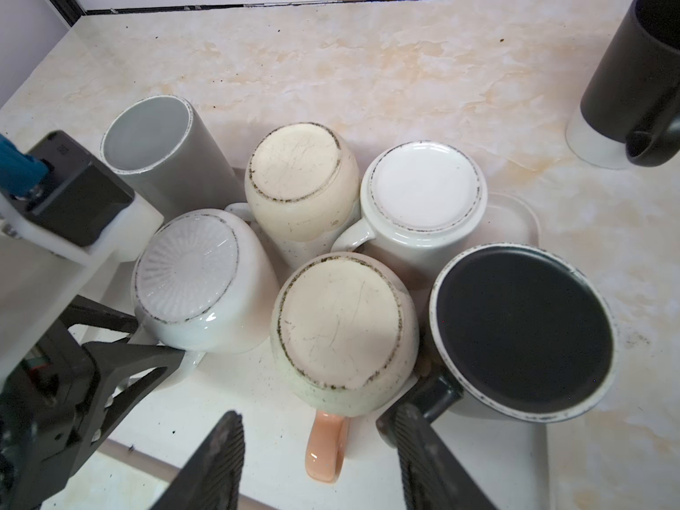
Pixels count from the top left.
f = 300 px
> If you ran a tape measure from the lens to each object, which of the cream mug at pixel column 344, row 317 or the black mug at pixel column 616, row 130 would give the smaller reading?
The cream mug
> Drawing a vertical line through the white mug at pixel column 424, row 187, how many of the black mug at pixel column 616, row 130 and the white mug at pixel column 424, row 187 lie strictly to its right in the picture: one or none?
One
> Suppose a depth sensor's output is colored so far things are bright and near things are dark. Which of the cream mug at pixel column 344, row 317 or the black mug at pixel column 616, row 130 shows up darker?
The cream mug
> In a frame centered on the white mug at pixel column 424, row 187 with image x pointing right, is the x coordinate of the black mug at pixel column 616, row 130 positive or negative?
Positive
